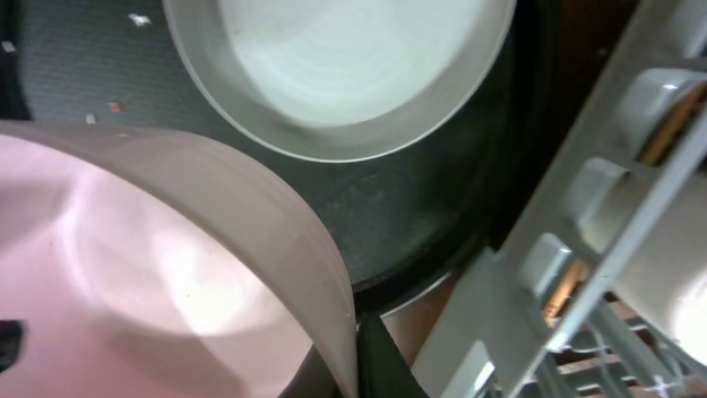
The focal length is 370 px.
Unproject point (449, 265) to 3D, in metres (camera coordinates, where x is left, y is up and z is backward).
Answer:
(-0.061, -0.042, -0.234)

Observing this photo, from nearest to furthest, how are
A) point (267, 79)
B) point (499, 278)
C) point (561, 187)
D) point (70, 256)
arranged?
point (70, 256) → point (561, 187) → point (499, 278) → point (267, 79)

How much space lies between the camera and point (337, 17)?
21.2 cm

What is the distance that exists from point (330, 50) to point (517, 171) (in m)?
0.131

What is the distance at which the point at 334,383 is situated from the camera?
60 millimetres

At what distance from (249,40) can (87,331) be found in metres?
0.176

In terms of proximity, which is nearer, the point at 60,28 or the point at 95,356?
the point at 95,356

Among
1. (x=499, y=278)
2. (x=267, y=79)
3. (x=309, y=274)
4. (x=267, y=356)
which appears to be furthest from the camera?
(x=267, y=79)

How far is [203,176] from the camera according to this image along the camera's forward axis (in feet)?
0.236

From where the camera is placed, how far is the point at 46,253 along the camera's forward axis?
0.355 feet

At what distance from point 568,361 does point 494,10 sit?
0.243 m

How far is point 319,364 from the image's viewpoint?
0.065 m

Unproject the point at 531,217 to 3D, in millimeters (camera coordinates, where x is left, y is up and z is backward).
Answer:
(-95, -10, -195)

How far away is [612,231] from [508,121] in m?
0.090

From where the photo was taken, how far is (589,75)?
20.7cm

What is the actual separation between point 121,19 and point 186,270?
197 mm

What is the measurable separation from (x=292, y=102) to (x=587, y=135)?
0.164 metres

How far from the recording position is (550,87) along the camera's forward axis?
20.0 cm

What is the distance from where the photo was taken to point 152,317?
12.9 centimetres

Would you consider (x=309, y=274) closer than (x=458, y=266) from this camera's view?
Yes

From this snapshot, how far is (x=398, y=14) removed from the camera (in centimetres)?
20.8

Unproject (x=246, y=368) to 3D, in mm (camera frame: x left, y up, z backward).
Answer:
(40, -63, -136)

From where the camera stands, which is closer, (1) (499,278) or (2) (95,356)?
(2) (95,356)
